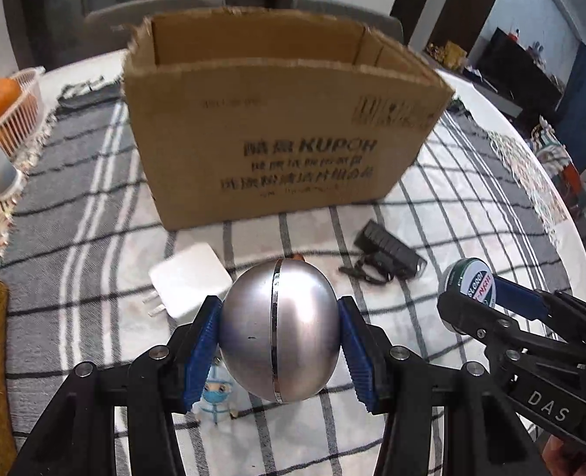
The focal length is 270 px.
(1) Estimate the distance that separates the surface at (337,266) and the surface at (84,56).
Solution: About 27.4 inches.
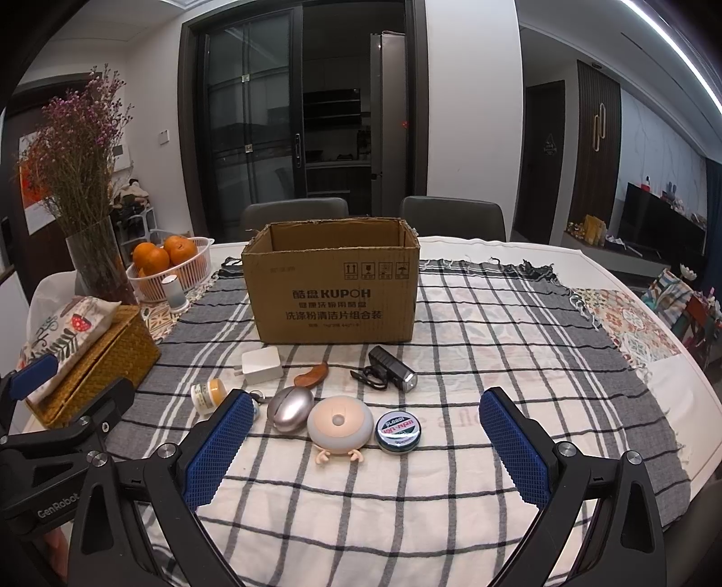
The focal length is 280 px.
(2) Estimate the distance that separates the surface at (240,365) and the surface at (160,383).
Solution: About 5.6 inches.
